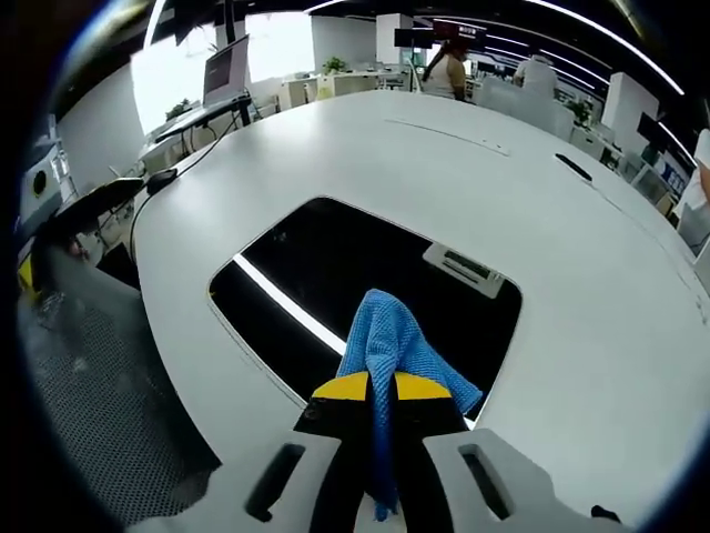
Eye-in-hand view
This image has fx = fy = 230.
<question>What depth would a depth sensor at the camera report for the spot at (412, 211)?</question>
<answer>About 23.4 centimeters.</answer>
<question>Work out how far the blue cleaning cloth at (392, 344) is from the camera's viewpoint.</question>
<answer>About 11.7 centimeters.</answer>
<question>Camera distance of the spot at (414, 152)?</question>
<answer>About 34.0 centimeters.</answer>
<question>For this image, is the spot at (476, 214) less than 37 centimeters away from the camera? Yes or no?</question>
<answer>Yes.</answer>
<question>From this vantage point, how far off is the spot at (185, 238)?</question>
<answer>About 23.1 centimeters.</answer>
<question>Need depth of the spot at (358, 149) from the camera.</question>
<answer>About 35.3 centimeters.</answer>
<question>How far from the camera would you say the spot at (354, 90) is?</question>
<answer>About 322.1 centimeters.</answer>
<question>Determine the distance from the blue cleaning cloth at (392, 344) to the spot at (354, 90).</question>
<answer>About 444.9 centimeters.</answer>
